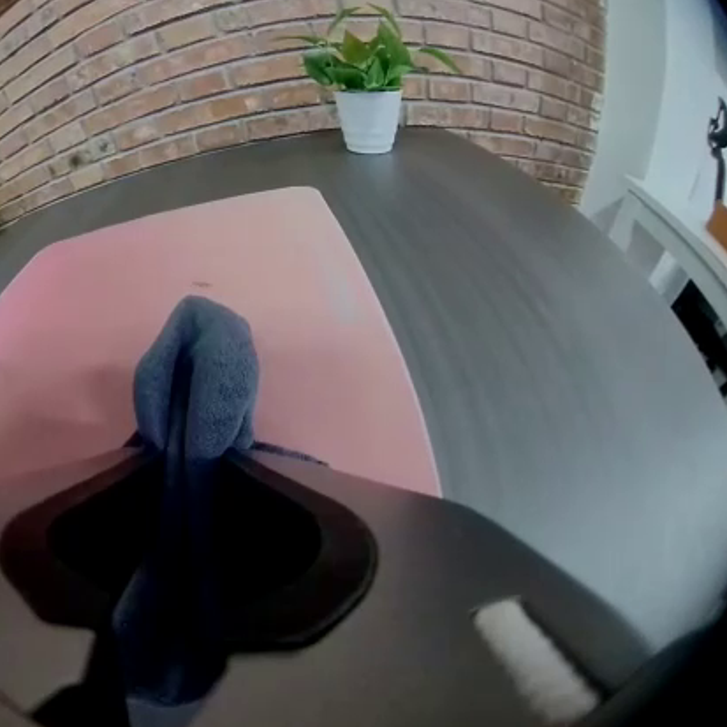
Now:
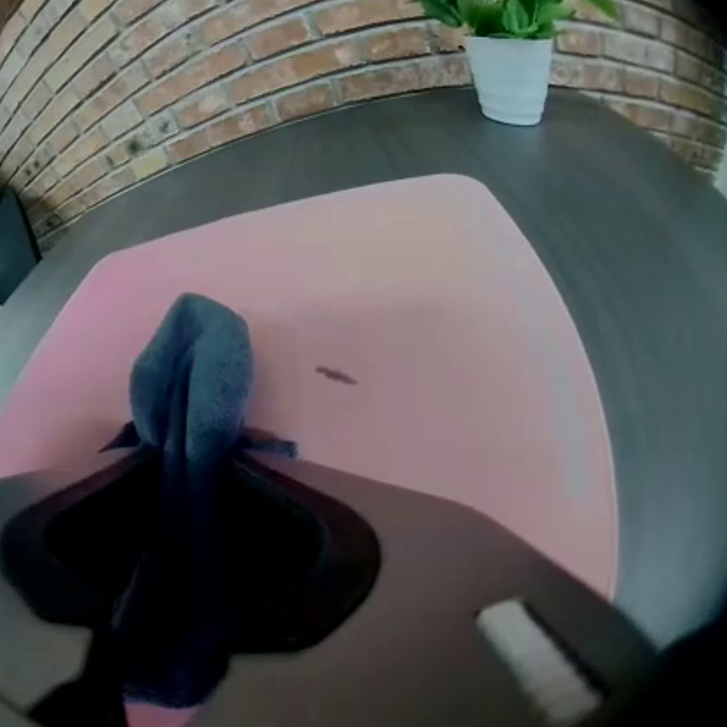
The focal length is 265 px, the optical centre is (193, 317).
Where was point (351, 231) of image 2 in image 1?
[223, 221]
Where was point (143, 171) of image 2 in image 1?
[80, 183]
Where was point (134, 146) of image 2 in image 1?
[75, 161]
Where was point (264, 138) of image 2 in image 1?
[184, 163]
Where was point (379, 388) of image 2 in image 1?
[222, 290]
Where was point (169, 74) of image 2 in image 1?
[114, 104]
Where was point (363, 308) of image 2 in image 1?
[220, 257]
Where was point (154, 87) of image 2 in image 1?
[99, 112]
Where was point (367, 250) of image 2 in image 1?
[229, 230]
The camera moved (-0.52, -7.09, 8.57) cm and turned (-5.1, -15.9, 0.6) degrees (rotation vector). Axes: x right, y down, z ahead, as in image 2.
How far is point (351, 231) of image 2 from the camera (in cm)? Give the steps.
In image 1: (223, 221)
Lens distortion: too large to triangulate
Depth by eye: about 16.9 cm
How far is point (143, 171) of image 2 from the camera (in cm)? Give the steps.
In image 1: (80, 183)
Lens distortion: too large to triangulate
Depth by eye: about 59.4 cm
